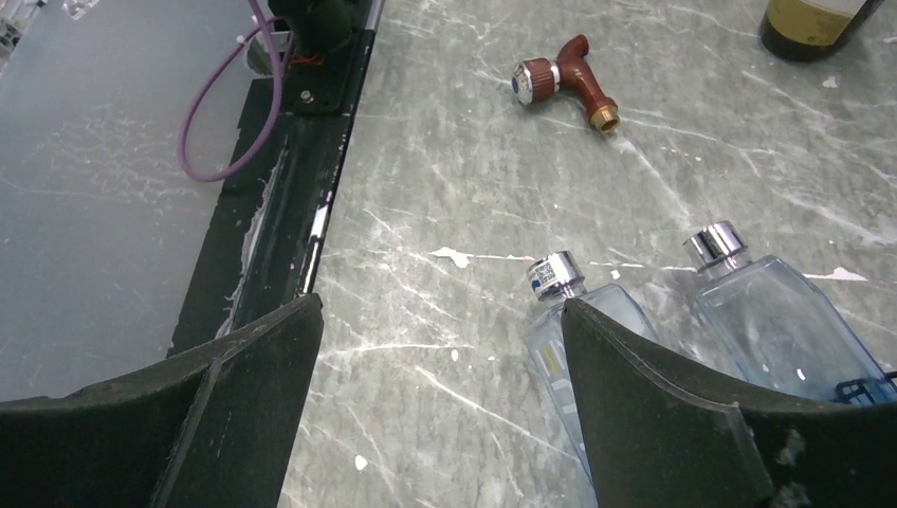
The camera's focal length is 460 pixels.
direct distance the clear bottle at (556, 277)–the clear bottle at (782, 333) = 13.2 cm
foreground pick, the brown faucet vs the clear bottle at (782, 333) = the clear bottle
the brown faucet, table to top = 3.6 cm
